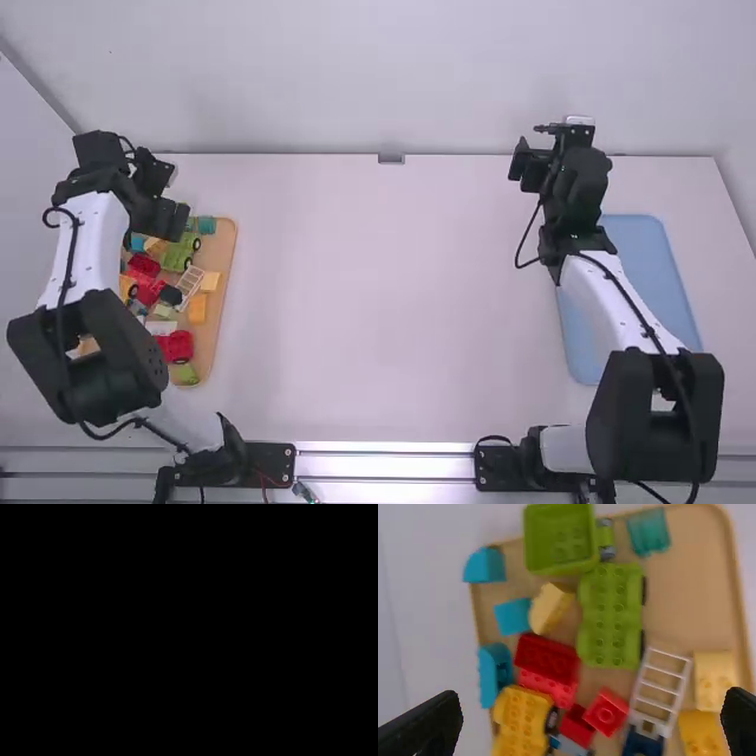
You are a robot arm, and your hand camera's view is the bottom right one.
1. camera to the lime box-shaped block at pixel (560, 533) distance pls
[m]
0.258 metres
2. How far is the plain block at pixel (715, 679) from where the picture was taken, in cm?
23.2 centimetres
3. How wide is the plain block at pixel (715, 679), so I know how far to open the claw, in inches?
1.4 inches
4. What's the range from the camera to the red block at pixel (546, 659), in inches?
10.7 inches
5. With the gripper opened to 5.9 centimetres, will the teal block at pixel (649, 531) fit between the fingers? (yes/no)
yes
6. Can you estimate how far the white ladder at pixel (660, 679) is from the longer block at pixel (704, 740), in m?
0.062 metres
